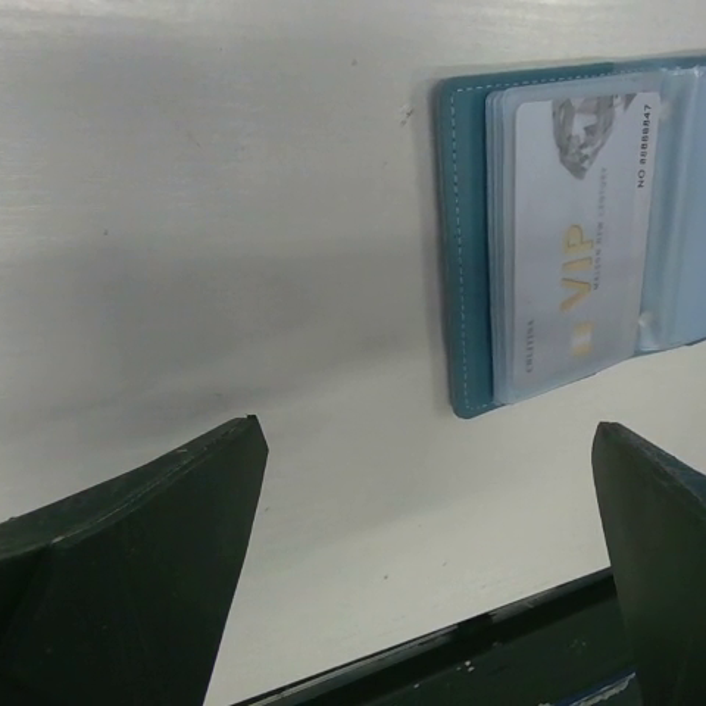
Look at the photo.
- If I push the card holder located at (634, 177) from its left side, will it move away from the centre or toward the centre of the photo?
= away from the centre
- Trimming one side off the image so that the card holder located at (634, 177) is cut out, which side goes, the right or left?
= right
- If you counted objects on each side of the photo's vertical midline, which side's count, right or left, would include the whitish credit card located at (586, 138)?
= right
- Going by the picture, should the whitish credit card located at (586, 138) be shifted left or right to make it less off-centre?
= left
